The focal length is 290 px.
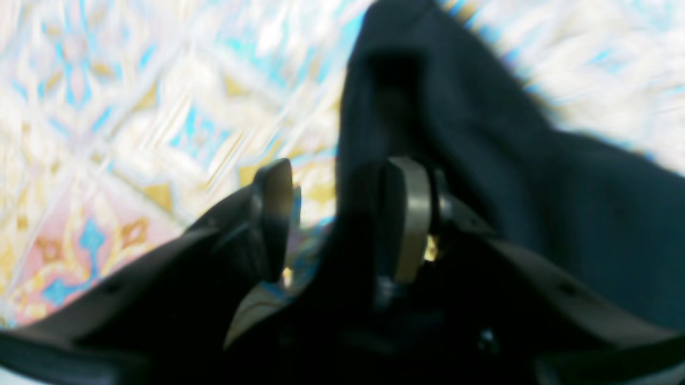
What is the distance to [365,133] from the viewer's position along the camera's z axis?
15.9 centimetres

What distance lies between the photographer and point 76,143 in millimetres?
169

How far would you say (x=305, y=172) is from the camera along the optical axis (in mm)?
171

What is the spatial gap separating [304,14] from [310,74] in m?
0.039

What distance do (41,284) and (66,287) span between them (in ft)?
0.046

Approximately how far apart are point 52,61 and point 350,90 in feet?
0.604

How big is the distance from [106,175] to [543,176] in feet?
0.819

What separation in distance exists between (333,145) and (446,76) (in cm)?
7.6

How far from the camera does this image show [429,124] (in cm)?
16.2

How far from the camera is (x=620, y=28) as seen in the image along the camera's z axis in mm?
189

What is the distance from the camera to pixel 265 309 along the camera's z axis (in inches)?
5.78

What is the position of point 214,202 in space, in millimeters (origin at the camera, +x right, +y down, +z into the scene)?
(-78, 4, 168)

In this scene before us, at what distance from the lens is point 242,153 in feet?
0.563

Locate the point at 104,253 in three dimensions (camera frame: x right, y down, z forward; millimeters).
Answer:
(-137, 33, 162)

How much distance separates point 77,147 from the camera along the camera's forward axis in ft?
0.552

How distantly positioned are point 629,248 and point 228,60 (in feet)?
0.824

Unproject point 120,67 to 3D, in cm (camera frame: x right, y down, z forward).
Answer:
(-13.8, -7.8, 17.4)

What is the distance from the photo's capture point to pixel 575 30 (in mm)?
188
